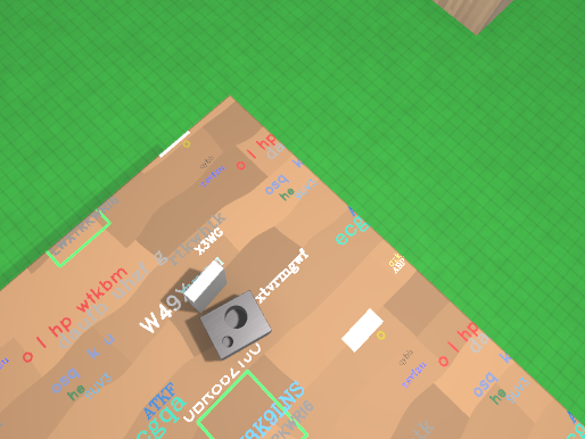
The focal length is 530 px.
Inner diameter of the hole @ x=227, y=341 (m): 0.012
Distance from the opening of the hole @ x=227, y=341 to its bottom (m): 0.014
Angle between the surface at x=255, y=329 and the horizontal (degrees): 0
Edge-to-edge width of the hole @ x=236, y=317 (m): 0.025
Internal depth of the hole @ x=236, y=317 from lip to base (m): 0.037
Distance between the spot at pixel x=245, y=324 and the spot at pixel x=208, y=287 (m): 0.061
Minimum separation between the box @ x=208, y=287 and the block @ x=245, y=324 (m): 0.011
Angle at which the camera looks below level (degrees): 73
